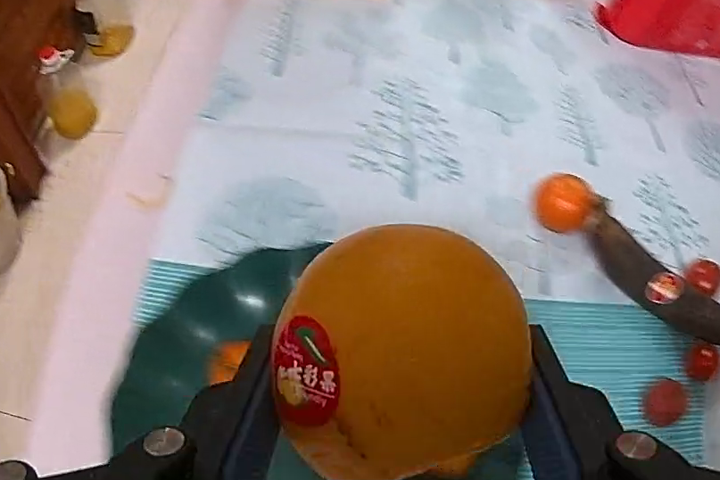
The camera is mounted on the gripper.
Input: If a divider is placed between the big orange at (404,355) and the blackened banana, on which side of it in the image does the blackened banana end up, left or right?
Output: right
Input: If a cover slid in from the right edge of the image, would the dark red round fruit at (666,401) be hidden after or before the big orange at (404,355)?
Output: before
Input: For a person standing where the camera is and facing the same way, which hand, left or right, is nearer to the green plate at (182,336)?
Output: left
Input: Would the blackened banana appear on the right or left if this photo were shown unmirrored?
Output: right
